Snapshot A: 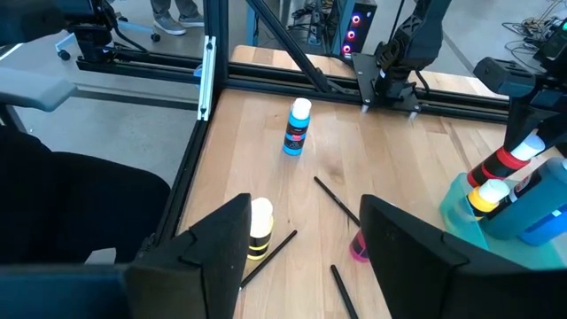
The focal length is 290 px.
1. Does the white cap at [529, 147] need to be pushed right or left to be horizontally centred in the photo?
Left.
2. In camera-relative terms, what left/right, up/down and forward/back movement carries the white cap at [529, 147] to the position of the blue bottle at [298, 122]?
26.4 cm to the left, 4.2 cm up and 11.3 cm forward.
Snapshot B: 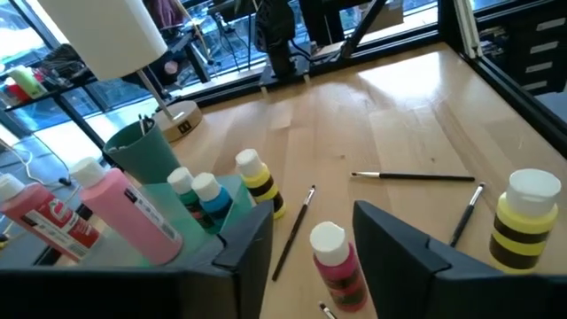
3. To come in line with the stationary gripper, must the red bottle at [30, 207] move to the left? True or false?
False.
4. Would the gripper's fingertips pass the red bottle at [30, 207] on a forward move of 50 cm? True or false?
True.
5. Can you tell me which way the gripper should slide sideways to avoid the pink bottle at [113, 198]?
Right.
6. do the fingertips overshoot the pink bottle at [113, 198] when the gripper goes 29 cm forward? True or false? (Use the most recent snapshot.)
True.
